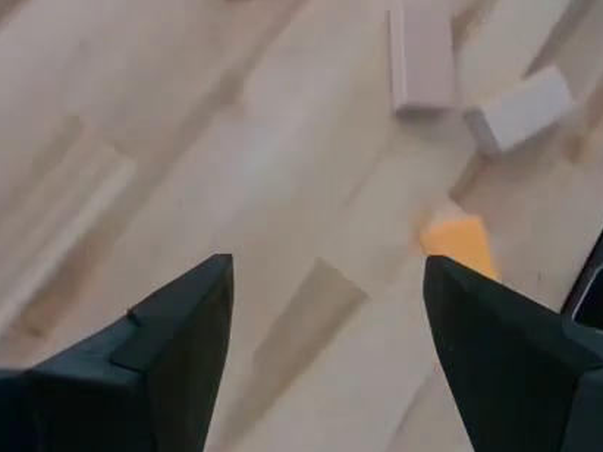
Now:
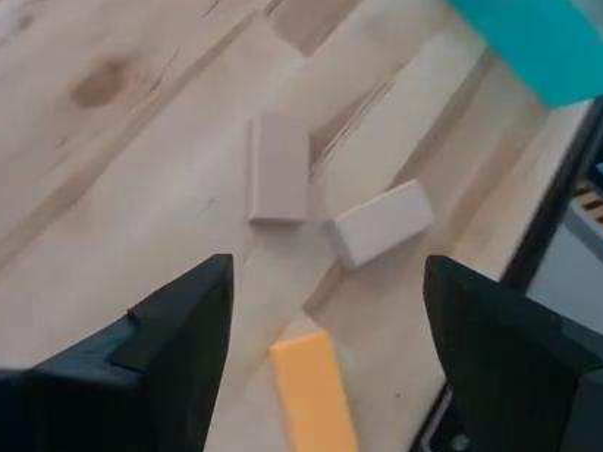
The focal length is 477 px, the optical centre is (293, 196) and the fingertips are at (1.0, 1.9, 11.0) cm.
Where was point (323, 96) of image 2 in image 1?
out of view
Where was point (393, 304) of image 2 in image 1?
[535, 193]
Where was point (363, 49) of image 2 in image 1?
out of view
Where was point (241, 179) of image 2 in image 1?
[383, 70]
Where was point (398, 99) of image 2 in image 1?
out of view
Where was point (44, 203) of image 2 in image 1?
[205, 97]
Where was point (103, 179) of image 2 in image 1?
[256, 73]
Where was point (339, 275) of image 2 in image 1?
[482, 163]
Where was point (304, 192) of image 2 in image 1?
[449, 79]
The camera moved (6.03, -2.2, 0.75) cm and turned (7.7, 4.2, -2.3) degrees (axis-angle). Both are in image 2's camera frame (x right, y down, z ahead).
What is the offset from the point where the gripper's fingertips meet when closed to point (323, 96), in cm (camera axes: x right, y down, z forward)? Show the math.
In image 1: out of view, so can't triangulate
Estimated depth ≈ 28.9 cm
Right of the camera = (x - centre x) × depth / focal length = (323 - 293) × 28.9 / 477 = 1.8 cm
Down from the camera = (y - centre y) × depth / focal length = (96 - 196) × 28.9 / 477 = -6.1 cm
Offset = (right, down, depth) - fingertips = (1.8, -6.1, 28.9) - (1.0, 1.9, 11.0) = (0.8, -8.0, 17.9) cm
Between the fingers? no
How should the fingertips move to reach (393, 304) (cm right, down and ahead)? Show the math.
In image 1: (535, 193)
Lens distortion: small
Without the rotation = (535, 193) rotated by (-7.7, -4.2, 2.3) degrees = (493, 265)
Parallax in x = 493 - 393 = 100 px
Pixels from centre = 493 - 293 = 200 px
Depth = (focal length × move right - pixels from centre × move ahead) / parallax = (477 × 6.03 - 200 × 0.75) / 100 = (2876.31 - 150) / 100 = 2726.31 / 100 = 27.3 cm
Right of the camera = (x - centre x) × depth / focal length = (393 - 293) × 27.3 / 477 = 5.7 cm
Down from the camera = (y - centre y) × depth / focal length = (304 - 196) × 27.3 / 477 = 6.2 cm
Offset = (right, down, depth) - fingertips = (5.7, 6.2, 27.3) - (1.0, 1.9, 11.0) = (4.7, 4.3, 16.3) cm
Between the fingers? no
